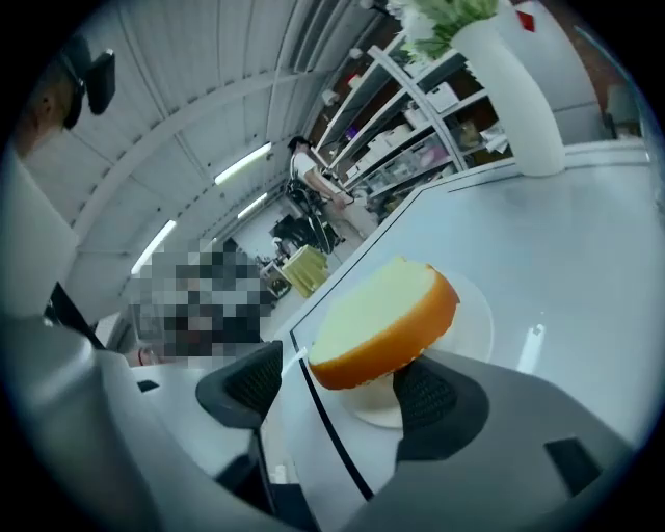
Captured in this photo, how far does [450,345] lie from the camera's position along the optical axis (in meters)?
0.096

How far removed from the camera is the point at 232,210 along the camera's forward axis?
14.365 ft

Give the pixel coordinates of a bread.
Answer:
(382, 330)

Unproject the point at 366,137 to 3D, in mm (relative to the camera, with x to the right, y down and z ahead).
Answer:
(497, -2072, 2055)

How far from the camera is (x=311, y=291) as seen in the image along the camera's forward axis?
2.228 metres

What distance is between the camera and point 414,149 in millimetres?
1387

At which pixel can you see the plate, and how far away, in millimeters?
(476, 313), 97 millimeters

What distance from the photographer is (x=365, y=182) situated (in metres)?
2.438

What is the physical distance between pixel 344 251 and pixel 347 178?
5.088ft

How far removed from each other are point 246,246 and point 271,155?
3409 millimetres

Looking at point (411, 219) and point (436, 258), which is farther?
point (411, 219)

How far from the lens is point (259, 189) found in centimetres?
457.3

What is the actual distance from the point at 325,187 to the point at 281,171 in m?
4.434

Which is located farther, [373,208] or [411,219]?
[373,208]

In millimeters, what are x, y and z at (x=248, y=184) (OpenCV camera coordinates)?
(-2463, -2367, 3834)

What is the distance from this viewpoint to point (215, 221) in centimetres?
410.2

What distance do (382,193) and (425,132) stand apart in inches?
48.59

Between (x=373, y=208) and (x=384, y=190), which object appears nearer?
(x=384, y=190)

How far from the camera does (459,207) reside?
21.8cm
